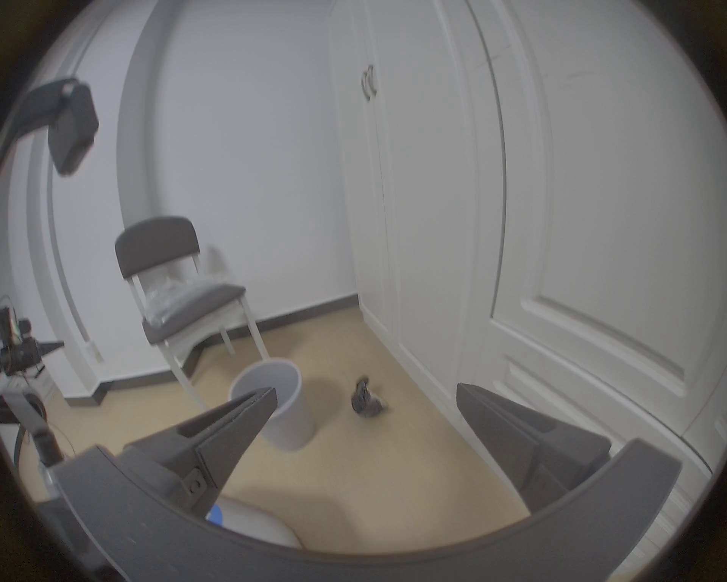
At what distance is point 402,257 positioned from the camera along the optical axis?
57.8 cm

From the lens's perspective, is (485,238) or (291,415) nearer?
(485,238)

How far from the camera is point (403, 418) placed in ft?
1.956

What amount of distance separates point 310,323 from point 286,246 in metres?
0.503

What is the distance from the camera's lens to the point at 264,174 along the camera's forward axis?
888 mm

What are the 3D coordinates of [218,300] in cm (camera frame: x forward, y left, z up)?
(58.9, 50.5, -2.9)

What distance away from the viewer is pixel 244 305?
2.254 ft

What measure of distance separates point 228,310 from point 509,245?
2.696ft

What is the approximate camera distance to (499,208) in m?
0.256

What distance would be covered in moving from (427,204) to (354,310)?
991mm

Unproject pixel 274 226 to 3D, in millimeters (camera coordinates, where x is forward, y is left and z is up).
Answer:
(1006, 494, 366)

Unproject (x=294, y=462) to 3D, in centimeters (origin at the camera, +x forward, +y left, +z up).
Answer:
(47.3, 21.5, -53.4)

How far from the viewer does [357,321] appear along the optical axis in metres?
1.193

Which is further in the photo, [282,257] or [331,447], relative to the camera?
[282,257]

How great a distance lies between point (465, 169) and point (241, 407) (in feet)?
1.369

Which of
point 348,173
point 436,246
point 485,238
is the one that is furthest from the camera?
point 348,173

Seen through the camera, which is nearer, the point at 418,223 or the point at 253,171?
the point at 418,223

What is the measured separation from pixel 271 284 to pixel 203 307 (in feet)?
1.877

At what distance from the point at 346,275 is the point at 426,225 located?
875 millimetres

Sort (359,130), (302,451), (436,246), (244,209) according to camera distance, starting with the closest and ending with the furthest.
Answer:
(436,246)
(302,451)
(359,130)
(244,209)

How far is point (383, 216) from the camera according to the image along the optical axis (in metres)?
0.617

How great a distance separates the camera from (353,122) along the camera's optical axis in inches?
23.77

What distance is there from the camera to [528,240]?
22.5cm
